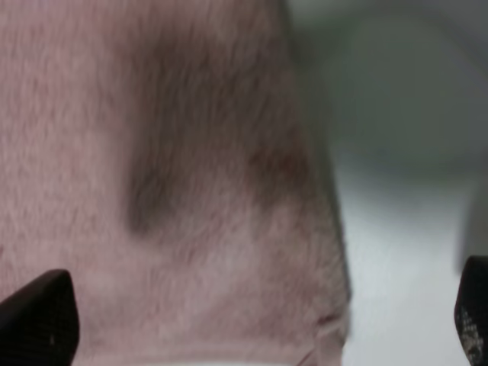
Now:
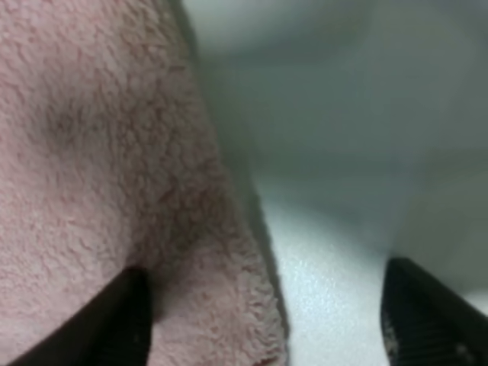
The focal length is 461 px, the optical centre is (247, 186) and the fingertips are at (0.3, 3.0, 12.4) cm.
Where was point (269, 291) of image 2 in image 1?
[337, 252]
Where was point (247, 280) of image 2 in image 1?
[319, 239]
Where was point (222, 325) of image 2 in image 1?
[293, 281]
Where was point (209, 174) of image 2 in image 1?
[294, 139]
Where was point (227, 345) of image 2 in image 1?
[297, 299]
